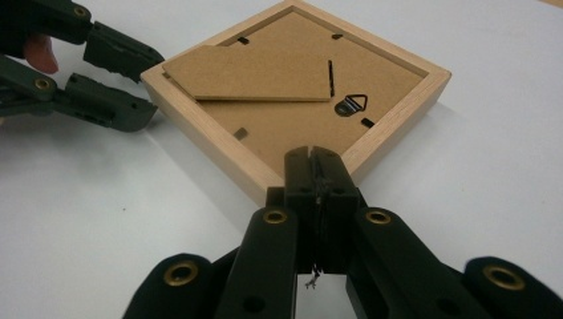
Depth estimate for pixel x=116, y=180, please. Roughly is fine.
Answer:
I'd say 6 in.
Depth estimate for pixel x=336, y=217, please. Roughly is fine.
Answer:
I'd say 3 in.
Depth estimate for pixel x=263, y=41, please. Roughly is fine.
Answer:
I'd say 7 in.
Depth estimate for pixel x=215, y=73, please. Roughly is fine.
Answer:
I'd say 6 in.
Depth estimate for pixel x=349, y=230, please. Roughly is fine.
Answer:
I'd say 3 in.
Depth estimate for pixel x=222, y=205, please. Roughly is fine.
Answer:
I'd say 6 in.
